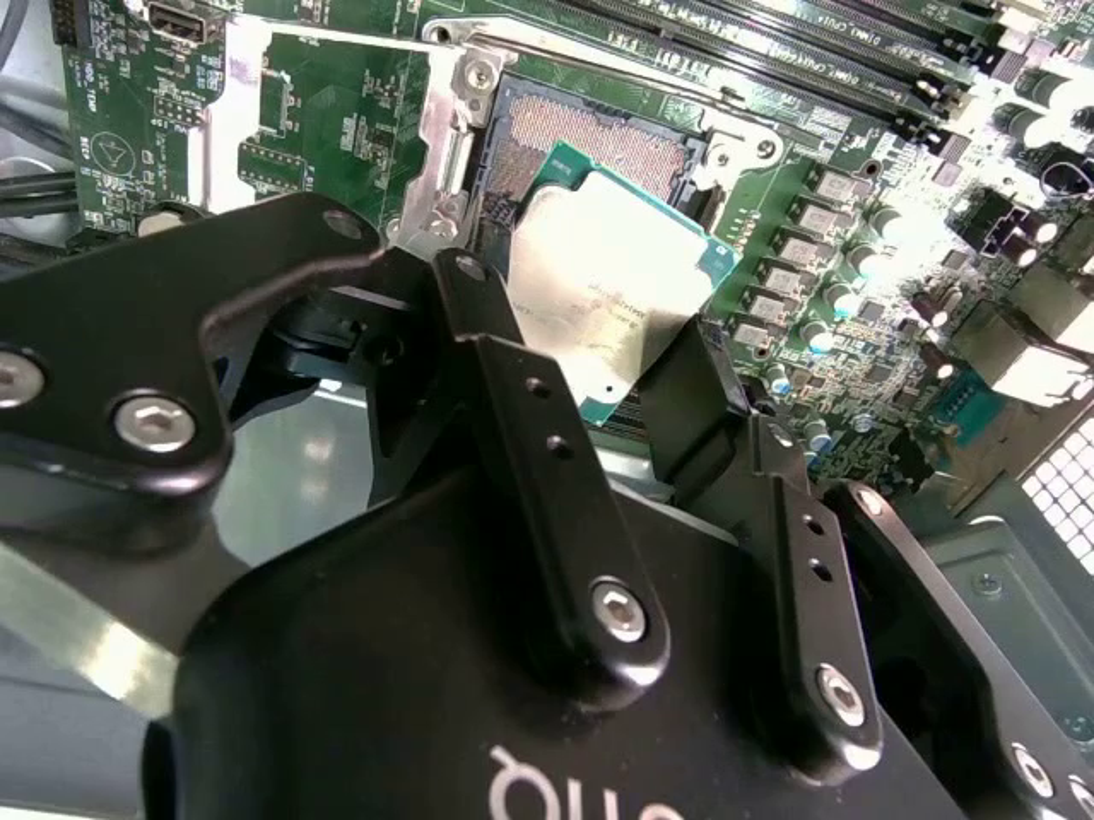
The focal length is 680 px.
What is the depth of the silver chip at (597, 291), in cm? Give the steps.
Actual span ≈ 4.5 cm
Endpoints: (511, 231), (670, 341)
Span in pixels = √((670 - 511)² + (341 - 231)²) = 193 px
Depth = focal length · actual span / span in pixels = 680 · 4.5 / 193 = 15.9 cm
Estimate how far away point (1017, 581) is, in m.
0.202
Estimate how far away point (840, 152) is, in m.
0.193
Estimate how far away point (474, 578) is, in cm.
7.1
